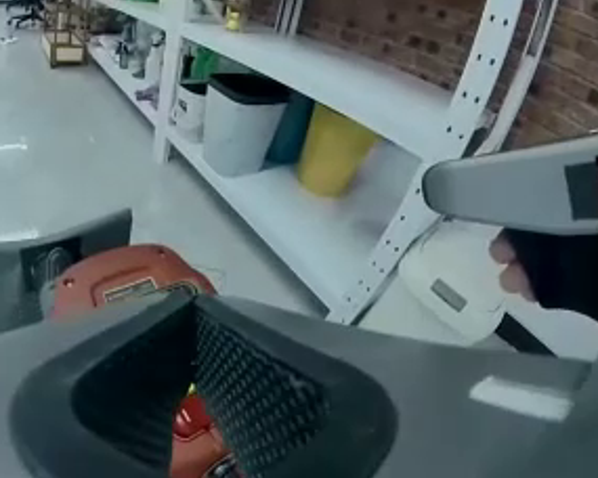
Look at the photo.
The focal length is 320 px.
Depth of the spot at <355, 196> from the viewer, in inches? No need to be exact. 45 in.
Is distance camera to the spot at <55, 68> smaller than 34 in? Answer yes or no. No.
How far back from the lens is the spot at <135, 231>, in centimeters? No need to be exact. 91 cm.
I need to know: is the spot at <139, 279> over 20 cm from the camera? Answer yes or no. Yes.
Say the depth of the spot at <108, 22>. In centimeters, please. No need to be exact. 176 cm.
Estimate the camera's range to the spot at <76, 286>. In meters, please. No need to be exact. 0.29 m.
